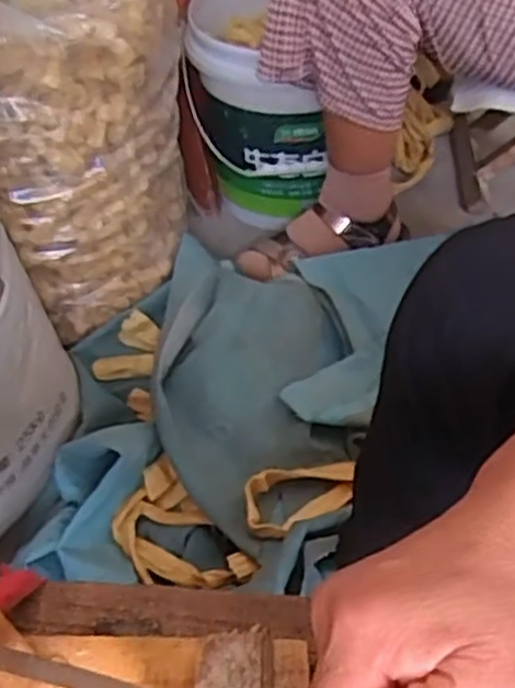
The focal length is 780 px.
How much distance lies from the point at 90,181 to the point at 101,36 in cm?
13.6

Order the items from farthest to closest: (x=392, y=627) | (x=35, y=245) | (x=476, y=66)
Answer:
(x=476, y=66), (x=35, y=245), (x=392, y=627)

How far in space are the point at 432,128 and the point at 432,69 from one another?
8.6cm

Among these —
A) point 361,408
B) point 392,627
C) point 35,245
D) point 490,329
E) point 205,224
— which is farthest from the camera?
point 205,224

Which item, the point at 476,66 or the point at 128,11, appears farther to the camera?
the point at 476,66

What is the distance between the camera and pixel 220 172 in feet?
3.538

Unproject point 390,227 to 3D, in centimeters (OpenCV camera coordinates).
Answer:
(16.6, -14.3, 98.6)

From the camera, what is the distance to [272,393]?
0.782m

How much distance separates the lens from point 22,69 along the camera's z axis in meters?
0.719

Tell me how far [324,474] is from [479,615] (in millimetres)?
500

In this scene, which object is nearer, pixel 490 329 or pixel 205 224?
pixel 490 329

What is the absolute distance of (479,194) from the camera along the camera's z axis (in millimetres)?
1135

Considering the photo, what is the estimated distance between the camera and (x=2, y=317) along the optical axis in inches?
25.50

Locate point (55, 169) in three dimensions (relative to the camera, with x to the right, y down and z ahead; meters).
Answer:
(-0.197, -0.169, 0.775)

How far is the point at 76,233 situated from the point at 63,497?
0.895ft

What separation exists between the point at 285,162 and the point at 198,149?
137 millimetres

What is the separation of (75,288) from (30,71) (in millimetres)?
229

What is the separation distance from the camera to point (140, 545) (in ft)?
2.376

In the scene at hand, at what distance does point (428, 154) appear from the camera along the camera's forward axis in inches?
46.84

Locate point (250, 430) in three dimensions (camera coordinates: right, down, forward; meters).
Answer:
(-0.007, 0.086, 0.763)

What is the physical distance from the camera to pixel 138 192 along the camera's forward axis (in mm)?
859

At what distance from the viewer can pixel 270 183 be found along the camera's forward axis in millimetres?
1042

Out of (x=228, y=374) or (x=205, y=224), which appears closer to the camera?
(x=228, y=374)
